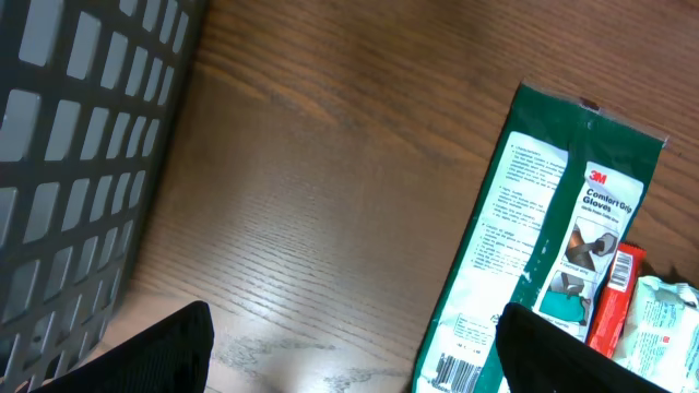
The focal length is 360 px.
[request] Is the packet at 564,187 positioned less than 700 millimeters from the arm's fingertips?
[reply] Yes
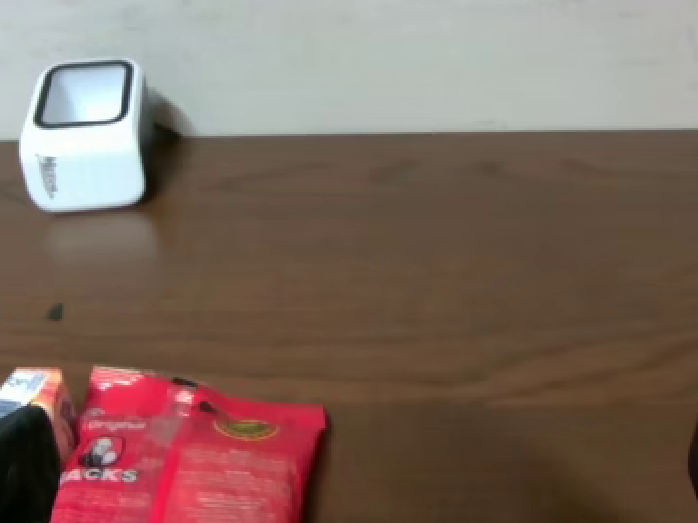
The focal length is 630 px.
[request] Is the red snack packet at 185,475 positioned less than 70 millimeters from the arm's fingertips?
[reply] No
